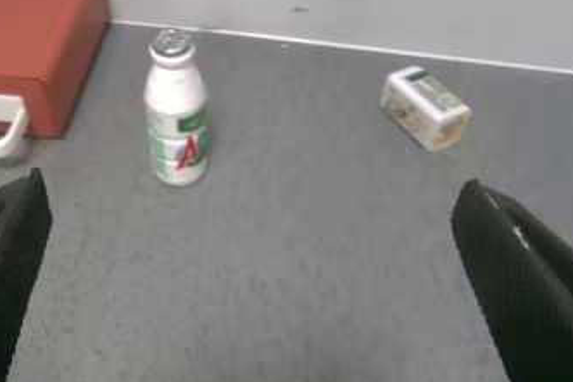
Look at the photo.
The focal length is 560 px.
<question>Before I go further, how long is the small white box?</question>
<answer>Around 9.2 cm.</answer>
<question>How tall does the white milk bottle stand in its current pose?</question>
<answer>Around 14.0 cm.</answer>
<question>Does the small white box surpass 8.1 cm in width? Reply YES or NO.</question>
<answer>NO.</answer>
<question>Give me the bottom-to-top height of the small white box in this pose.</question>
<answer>Around 3.4 cm.</answer>
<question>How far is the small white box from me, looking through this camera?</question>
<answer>Around 54.6 cm.</answer>
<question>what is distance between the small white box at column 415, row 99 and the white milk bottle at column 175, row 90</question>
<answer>Around 25.3 cm.</answer>
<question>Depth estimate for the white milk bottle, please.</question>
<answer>Around 43.9 cm.</answer>
